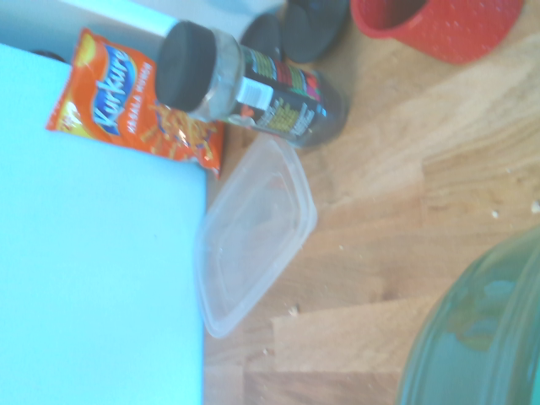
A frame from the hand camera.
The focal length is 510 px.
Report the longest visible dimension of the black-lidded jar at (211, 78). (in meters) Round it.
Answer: around 0.16m
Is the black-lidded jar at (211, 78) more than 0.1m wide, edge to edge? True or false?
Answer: False
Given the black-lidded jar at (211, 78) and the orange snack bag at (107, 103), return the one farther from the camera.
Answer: I think the orange snack bag.
